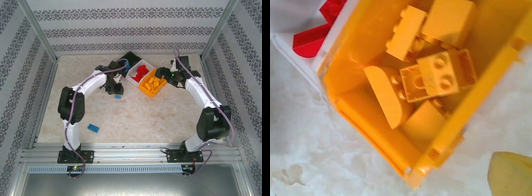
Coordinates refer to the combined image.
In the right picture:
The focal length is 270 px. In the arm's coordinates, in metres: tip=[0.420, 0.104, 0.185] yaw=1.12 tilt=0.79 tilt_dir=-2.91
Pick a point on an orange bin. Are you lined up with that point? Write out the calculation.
Orange bin: pixel (365, 123)
Going straight down, the gripper lands at: (450, 134)
Gap right in the image ≈ -0.088 m
Gap up in the image ≈ 0.001 m
Image right, in the arm's axes = (cos(yaw), sin(yaw)) = (cos(1.12), sin(1.12)) = (0.436, 0.900)
Image up, in the arm's axes = (-sin(yaw), cos(yaw)) = (-0.900, 0.436)
Move = gap right · image right + gap up · image up = -0.088 · (0.436, 0.900) + 0.001 · (-0.900, 0.436) = (-0.039, -0.079) m
Goal = tip + move = (0.420, 0.104) + (-0.039, -0.079) = (0.381, 0.025) m
Length of the move = √((-0.039)² + (-0.079)²) = 0.088 m
Lined up (within 0.02 m)? 0.088 ≥ 0.02, so no
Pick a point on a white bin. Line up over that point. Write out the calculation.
White bin: pixel (291, 1)
Going straight down, the gripper lands at: (450, 134)
Gap right in the image ≈ -0.184 m
Gap up in the image ≈ 0.137 m
Image right, in the arm's axes = (cos(yaw), sin(yaw)) = (cos(1.12), sin(1.12)) = (0.436, 0.900)
Image up, in the arm's axes = (-sin(yaw), cos(yaw)) = (-0.900, 0.436)
Move = gap right · image right + gap up · image up = -0.184 · (0.436, 0.900) + 0.137 · (-0.900, 0.436) = (-0.204, -0.106) m
Goal = tip + move = (0.420, 0.104) + (-0.204, -0.106) = (0.216, -0.002) m
Length of the move = √((-0.204)² + (-0.106)²) = 0.230 m
Lined up before moving (within 0.02 m)? 0.230 ≥ 0.02, so no
